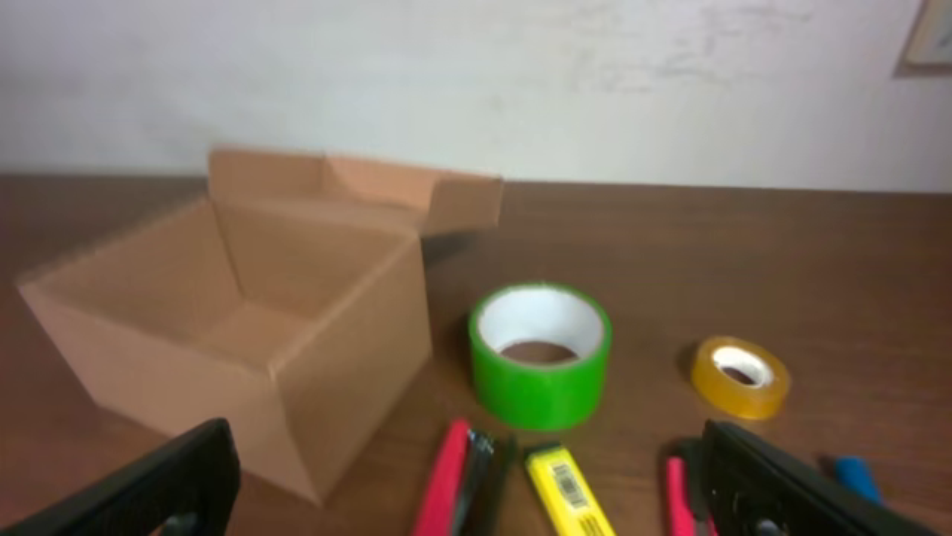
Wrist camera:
Operator: If a loop walks image rows from top to bottom, which of the red pen @ (x=441, y=484) or the green-edged tape roll @ (x=543, y=396) does it hit last?
Robot: The red pen.
Operator: If this photo were turned upside down, would the yellow tape roll @ (x=738, y=374) show up to the right or left of the green-edged tape roll @ (x=543, y=396)?
Robot: Left.
Operator: Suppose the red pen @ (x=441, y=484) is pushed on its right side, camera view. Does it slide toward the yellow tape roll @ (x=738, y=374)?
Robot: No.
Operator: In top-left-origin pixel coordinates, is the y of the green-edged tape roll @ (x=543, y=396) minus the y of the red pen @ (x=441, y=484) positive or negative?
Robot: Negative.
